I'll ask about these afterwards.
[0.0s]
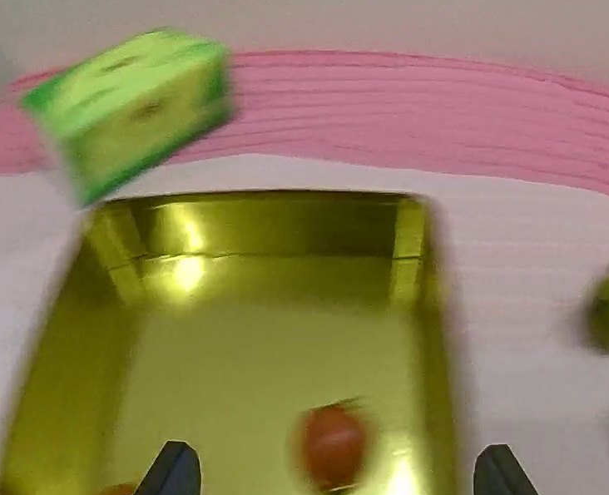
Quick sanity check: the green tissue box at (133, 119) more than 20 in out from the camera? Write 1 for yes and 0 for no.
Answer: 0
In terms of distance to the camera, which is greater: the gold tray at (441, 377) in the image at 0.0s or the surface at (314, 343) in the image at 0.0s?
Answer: The surface at (314, 343) in the image at 0.0s
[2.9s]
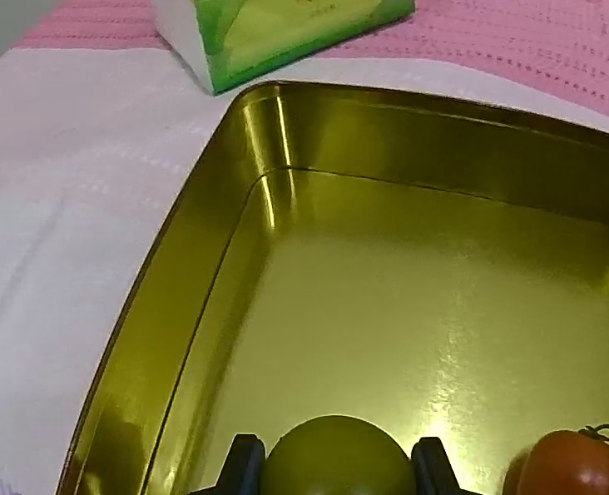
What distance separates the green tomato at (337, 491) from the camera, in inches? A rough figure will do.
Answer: 4 in
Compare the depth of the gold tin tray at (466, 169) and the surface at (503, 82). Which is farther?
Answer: The surface at (503, 82)
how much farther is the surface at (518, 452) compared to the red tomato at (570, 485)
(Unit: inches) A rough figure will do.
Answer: 1 in
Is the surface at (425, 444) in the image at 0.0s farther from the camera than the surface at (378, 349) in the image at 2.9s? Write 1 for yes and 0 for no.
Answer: 1
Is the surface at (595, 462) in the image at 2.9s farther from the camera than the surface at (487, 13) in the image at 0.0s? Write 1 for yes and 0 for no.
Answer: 0
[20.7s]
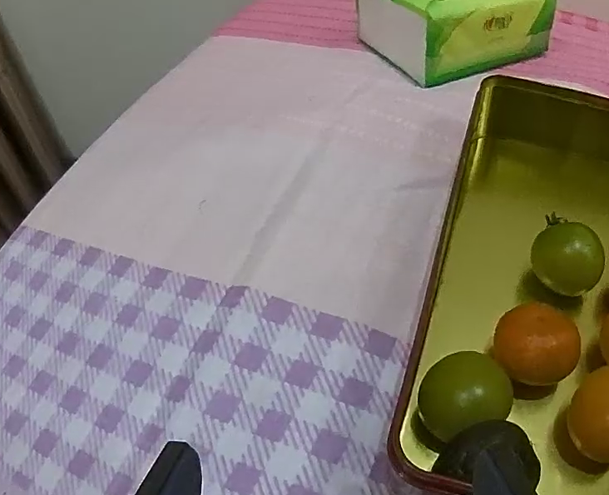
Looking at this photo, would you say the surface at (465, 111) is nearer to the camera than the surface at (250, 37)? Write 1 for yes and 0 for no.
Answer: 1
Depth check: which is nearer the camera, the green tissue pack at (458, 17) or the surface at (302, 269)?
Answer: The surface at (302, 269)
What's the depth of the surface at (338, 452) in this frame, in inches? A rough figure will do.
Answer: 8 in
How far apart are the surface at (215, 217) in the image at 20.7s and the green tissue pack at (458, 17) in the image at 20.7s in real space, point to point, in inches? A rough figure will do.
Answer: 8 in
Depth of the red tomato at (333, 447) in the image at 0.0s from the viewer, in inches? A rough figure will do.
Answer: 7 in
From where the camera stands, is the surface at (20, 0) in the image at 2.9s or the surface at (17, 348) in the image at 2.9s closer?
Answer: The surface at (17, 348) in the image at 2.9s
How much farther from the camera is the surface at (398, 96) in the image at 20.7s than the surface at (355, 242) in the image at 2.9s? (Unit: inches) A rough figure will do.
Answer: 6 in
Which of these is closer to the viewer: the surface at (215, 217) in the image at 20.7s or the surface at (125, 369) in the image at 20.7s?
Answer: The surface at (125, 369) in the image at 20.7s
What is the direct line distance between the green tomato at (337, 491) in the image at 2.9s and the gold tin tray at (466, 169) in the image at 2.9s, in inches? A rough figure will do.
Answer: 5 in
